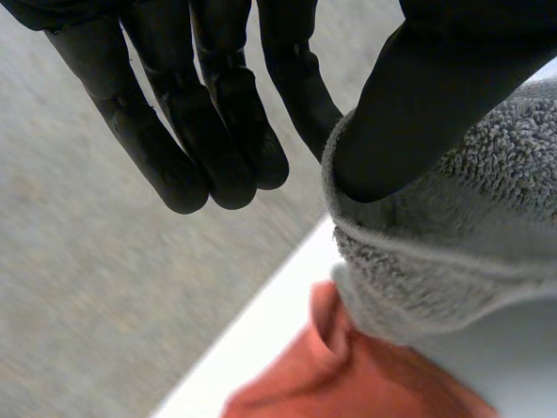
Prompt: How far off is the orange cloth @ (347, 393) from whoever took this picture?
Response: 33.0 centimeters

Prompt: How far off is the point at (198, 113) from whoever took this picture?
Response: 12.4 centimeters

Prompt: How far off is the point at (302, 369) from whoever took this picture?
Response: 35.7 centimeters

Prompt: How far off is the point at (180, 396) from whoever took this picture?
Response: 61.4 centimeters

Prompt: How far off is the point at (469, 361) from whoever took this picture?
Response: 30.3 centimeters

Prompt: How far off is the point at (216, 161) from whoever took this picture?
Response: 12.2 centimeters

Prompt: Has the point at (271, 346) got more than 100 centimeters of space between it and the camera? Answer yes or no.
Response: No

Prompt: What's the camera's distance to the point at (485, 413)?
Response: 26.4 centimeters

